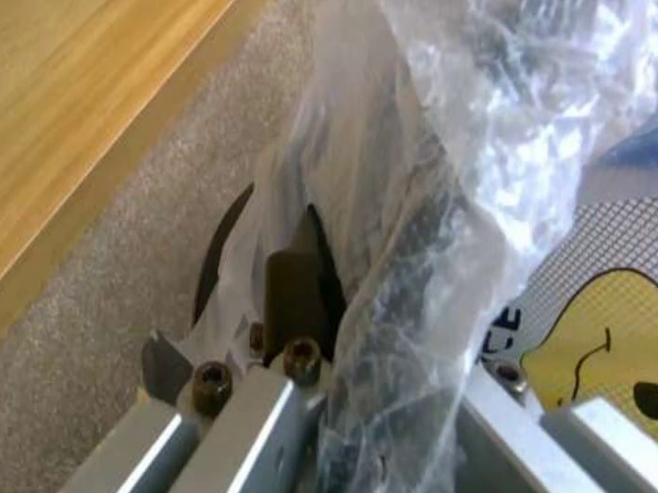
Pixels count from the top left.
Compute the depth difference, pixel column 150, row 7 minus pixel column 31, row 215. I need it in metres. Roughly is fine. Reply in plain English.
Pixel column 150, row 7 is 0.08 m farther back.
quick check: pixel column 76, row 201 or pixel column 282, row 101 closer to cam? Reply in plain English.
Pixel column 76, row 201 is closer to the camera.
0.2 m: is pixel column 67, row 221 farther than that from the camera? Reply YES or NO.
YES
